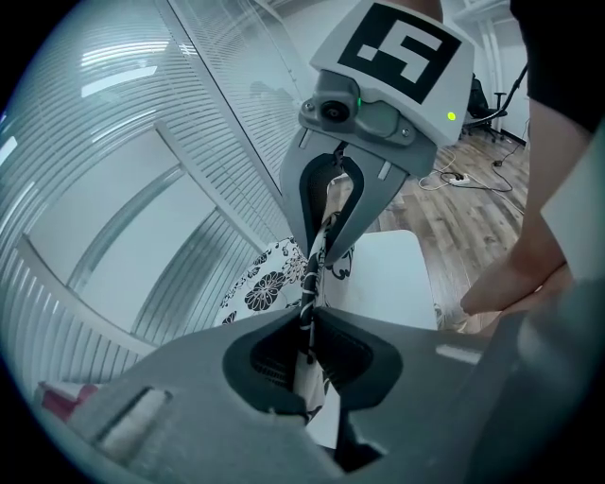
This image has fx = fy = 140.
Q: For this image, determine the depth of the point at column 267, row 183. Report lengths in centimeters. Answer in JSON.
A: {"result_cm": 63.1}
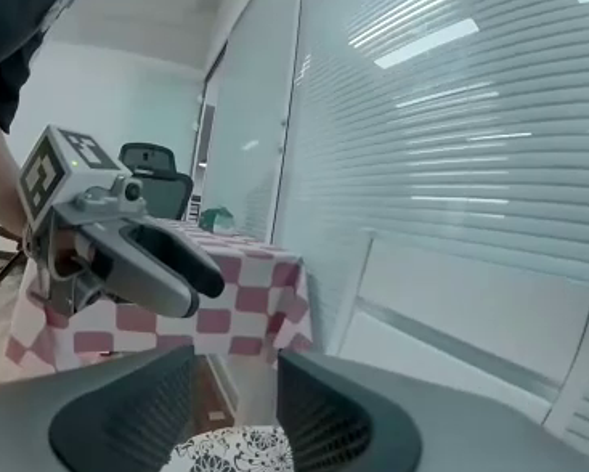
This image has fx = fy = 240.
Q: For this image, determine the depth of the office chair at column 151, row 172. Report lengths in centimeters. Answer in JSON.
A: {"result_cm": 103.4}
